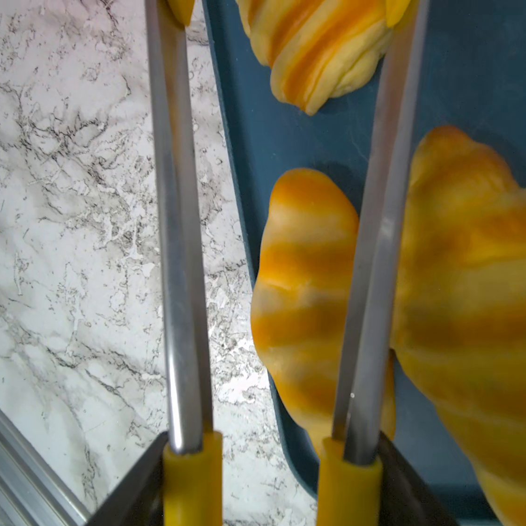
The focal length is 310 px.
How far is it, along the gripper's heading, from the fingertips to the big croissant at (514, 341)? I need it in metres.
Along where the gripper points, the separation between its tips and the big croissant at (514, 341) is 0.012 m.

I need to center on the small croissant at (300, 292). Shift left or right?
With respect to the fingers, the small croissant at (300, 292) is located on the right.

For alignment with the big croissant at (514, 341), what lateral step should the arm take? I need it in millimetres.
The lateral move that lines the hand up with the big croissant at (514, 341) is 71 mm to the right.

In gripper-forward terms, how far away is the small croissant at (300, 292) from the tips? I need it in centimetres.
The axial distance from the jaws to the small croissant at (300, 292) is 5.1 cm.

